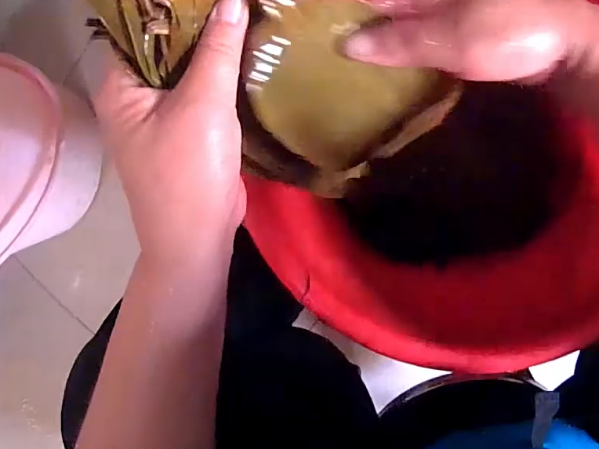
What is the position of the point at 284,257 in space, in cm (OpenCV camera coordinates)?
(-1.2, 2.5, 37.3)

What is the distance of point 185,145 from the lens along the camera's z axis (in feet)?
0.62

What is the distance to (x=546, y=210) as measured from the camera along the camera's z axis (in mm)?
519

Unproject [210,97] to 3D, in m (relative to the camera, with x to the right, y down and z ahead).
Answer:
(-0.037, -0.051, 0.189)

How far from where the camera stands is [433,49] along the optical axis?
0.20 metres

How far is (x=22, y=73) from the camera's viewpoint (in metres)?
0.55

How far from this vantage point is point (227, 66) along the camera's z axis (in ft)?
0.63

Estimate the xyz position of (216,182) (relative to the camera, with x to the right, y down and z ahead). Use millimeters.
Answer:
(-35, -18, 200)

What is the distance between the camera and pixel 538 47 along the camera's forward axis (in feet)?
0.63

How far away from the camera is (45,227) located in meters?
0.58

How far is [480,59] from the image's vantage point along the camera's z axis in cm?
19.7

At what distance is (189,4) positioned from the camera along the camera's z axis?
0.18 metres
